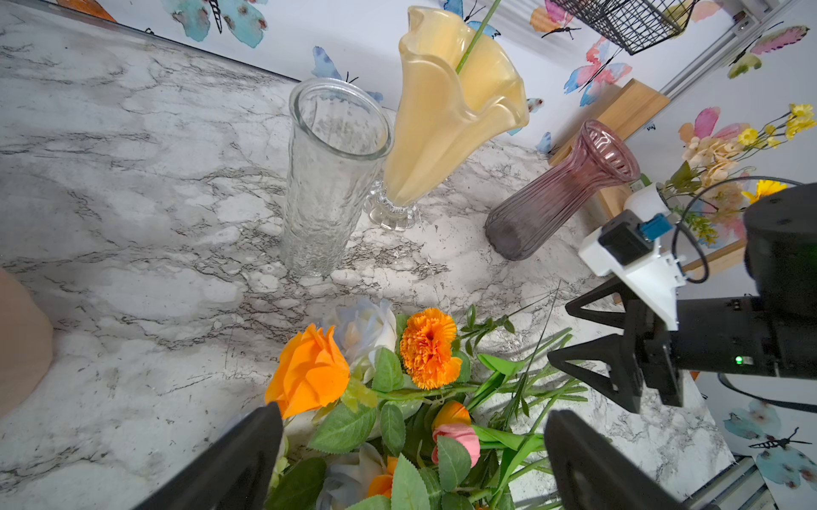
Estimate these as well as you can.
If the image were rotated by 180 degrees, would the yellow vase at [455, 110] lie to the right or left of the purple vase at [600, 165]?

Right

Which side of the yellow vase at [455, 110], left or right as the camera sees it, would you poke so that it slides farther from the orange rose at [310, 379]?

Left

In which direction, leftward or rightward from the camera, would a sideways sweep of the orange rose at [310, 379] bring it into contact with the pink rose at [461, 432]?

Rightward

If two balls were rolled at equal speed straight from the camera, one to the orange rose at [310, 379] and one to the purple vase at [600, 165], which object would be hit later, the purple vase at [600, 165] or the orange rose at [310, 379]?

The purple vase

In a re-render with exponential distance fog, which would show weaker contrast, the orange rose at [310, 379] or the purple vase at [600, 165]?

The purple vase

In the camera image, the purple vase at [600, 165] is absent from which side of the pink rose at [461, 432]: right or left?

Left

